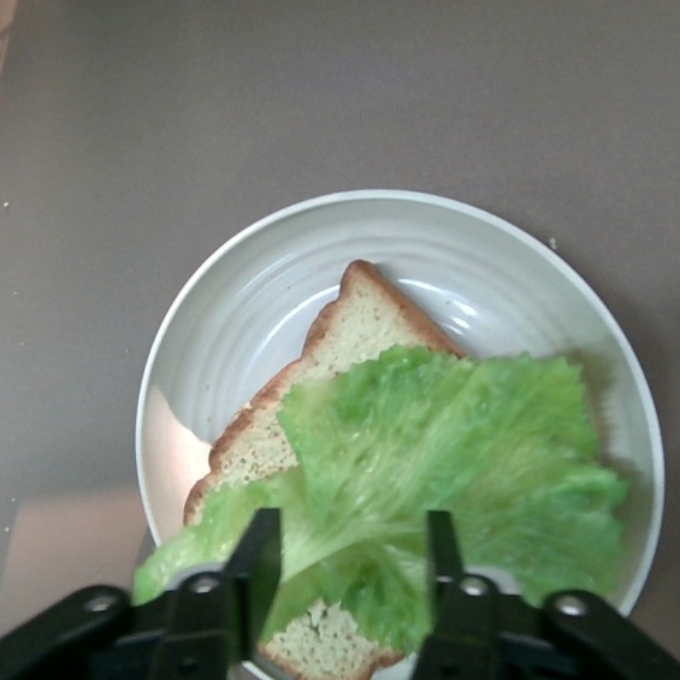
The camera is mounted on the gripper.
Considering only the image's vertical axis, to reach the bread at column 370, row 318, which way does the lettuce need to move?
Up.
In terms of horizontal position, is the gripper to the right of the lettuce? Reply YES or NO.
NO.
